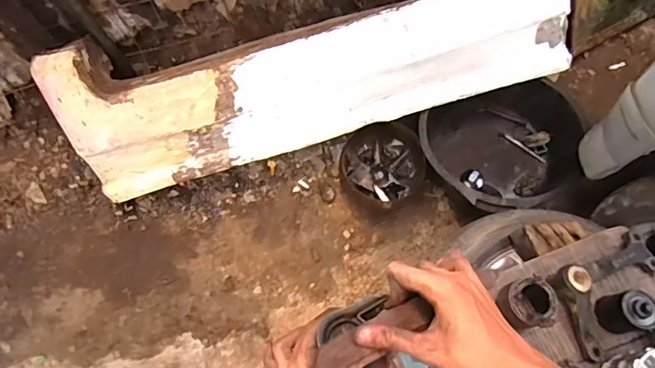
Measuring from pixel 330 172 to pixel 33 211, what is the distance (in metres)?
0.858

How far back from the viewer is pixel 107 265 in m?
1.342

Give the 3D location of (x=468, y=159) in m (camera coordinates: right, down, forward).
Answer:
(0.440, -0.078, 1.530)

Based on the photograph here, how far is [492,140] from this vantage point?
60.32 inches

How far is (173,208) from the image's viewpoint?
141.1 centimetres

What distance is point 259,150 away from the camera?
133.0cm

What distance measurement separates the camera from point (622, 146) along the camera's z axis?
1.098 m

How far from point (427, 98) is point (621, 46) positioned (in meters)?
0.818

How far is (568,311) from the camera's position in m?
0.826

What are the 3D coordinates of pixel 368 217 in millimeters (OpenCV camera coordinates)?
(117, 93, 1407)

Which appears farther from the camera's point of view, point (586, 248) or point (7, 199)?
point (7, 199)

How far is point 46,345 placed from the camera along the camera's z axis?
4.135 feet

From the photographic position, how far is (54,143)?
4.587 ft

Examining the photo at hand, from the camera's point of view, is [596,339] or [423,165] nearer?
[596,339]

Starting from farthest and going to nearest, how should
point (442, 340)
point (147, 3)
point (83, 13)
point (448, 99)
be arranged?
point (448, 99) → point (147, 3) → point (83, 13) → point (442, 340)

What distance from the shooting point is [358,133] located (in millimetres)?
1430

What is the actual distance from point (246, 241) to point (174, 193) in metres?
0.257

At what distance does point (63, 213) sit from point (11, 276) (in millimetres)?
207

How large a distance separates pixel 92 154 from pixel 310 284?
0.673 m

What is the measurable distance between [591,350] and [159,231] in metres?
1.073

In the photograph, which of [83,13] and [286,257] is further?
[286,257]

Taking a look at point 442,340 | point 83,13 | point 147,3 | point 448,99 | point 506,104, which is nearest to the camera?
point 442,340

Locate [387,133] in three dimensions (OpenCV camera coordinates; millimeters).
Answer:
(177, -151, 1439)
